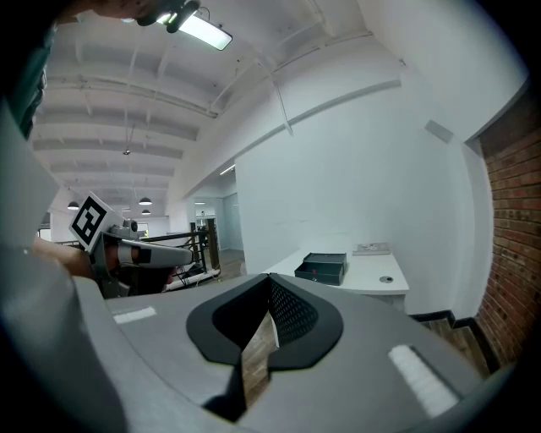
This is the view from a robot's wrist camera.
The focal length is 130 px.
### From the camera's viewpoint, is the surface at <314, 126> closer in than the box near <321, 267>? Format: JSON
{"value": false}

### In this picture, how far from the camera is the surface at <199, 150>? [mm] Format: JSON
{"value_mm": 2634}

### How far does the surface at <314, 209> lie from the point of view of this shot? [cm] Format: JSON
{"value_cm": 112.9}

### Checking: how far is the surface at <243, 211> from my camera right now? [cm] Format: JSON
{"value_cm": 172.2}

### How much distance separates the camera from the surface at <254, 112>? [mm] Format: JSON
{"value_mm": 1483}

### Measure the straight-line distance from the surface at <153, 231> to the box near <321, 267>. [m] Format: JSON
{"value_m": 6.334}

